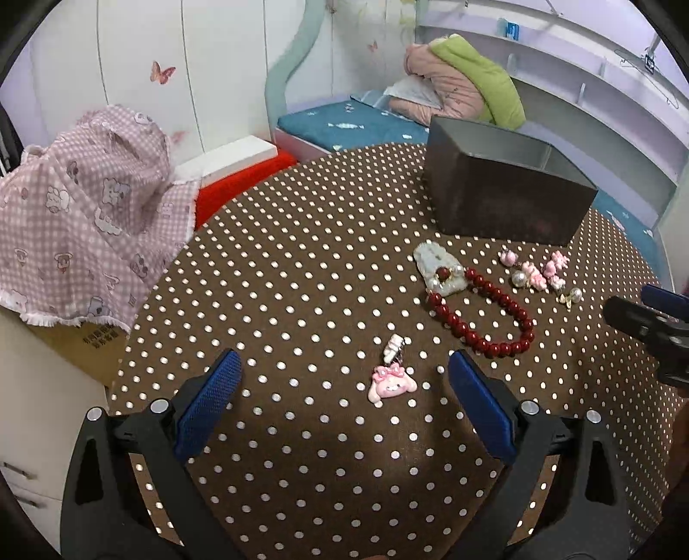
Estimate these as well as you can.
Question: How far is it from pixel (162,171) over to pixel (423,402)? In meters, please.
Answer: 1.067 metres

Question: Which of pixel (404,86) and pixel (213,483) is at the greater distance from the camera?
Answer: pixel (404,86)

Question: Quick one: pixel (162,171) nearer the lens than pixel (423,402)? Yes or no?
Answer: no

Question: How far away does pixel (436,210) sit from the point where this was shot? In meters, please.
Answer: 0.203 metres

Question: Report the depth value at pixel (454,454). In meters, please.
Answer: 0.095 metres

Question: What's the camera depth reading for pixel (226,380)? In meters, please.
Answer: 0.098 metres

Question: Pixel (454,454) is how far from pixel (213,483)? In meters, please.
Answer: 0.114 metres

